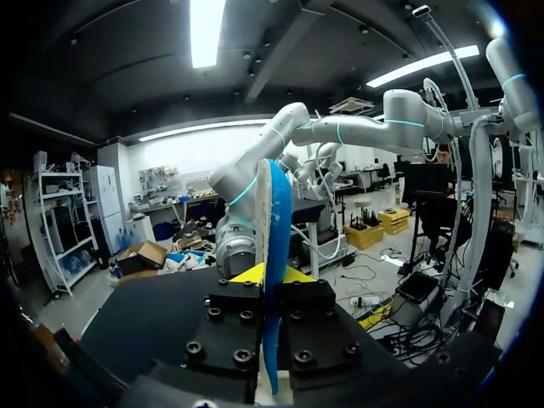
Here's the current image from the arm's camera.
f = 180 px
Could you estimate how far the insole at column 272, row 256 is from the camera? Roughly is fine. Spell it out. nine centimetres
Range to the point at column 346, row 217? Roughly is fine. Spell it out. two hundred seventy-four centimetres
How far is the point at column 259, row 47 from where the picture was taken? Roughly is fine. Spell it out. two hundred thirty-one centimetres
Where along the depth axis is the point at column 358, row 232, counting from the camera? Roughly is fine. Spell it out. one hundred ninety-seven centimetres
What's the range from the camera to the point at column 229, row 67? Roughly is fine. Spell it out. two hundred eighty centimetres
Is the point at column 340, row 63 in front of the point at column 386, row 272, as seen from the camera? nope
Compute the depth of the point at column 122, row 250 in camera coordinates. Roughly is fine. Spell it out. two hundred fifty-six centimetres
